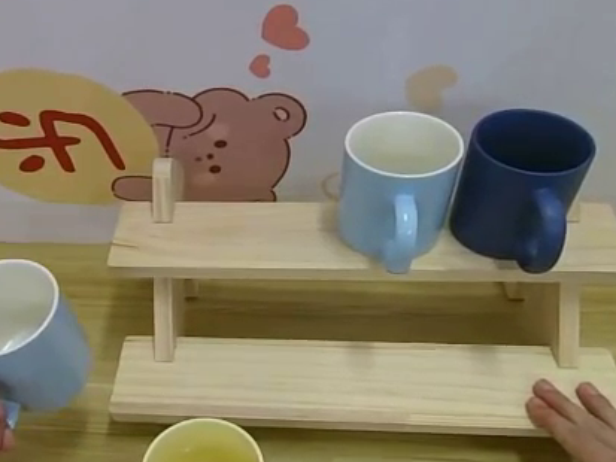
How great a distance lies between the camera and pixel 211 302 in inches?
26.47

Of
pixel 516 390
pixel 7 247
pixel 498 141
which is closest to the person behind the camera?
pixel 498 141

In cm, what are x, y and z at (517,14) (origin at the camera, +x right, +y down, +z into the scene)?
(15.7, -18.3, 55.4)

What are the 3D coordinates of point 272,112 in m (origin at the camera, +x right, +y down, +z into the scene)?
(-0.031, -0.113, 0.601)

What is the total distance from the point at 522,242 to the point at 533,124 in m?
0.09

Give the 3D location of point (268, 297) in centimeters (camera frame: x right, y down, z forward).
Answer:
(-3.7, 7.0, 65.6)

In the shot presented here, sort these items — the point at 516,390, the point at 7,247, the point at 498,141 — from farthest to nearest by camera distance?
the point at 7,247
the point at 516,390
the point at 498,141

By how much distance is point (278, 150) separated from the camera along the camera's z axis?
63.5 centimetres

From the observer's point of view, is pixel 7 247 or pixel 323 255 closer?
pixel 323 255

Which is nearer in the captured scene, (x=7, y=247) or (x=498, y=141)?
(x=498, y=141)

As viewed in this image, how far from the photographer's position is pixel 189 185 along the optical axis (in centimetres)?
66.0

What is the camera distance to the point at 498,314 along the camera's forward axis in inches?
26.64

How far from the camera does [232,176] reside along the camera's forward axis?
653 millimetres

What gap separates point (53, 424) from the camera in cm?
56.5

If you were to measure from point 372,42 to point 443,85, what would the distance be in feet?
0.26

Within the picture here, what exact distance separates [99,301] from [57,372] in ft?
0.68

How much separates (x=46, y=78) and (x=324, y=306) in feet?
1.09

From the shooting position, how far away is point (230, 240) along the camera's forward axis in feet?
1.78

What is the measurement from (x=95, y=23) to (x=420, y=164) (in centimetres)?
27.8

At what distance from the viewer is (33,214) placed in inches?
26.75

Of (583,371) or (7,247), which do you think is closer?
(583,371)

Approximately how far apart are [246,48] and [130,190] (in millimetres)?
201

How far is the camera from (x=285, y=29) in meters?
0.54
